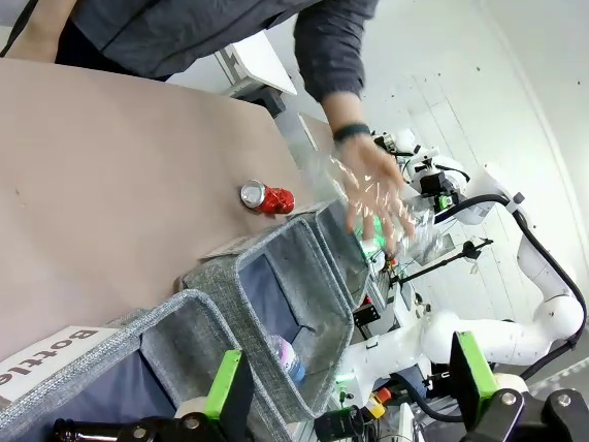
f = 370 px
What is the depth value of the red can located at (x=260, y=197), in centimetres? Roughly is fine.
about 66 centimetres

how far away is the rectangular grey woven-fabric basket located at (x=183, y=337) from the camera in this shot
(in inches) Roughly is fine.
about 14 inches

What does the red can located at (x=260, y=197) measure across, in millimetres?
about 46 millimetres

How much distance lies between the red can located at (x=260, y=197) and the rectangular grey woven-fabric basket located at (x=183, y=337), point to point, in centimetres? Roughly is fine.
about 37 centimetres

